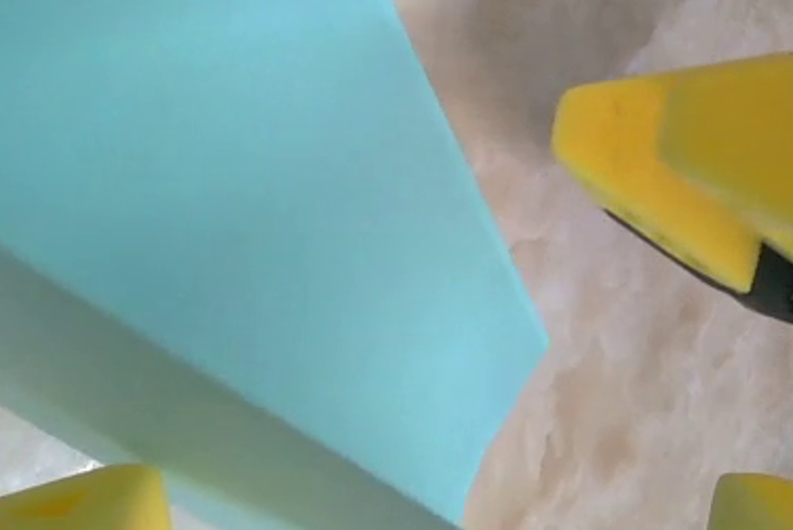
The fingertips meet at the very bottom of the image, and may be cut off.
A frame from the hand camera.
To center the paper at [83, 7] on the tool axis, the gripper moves 0.058 m to the left and 0.042 m up.
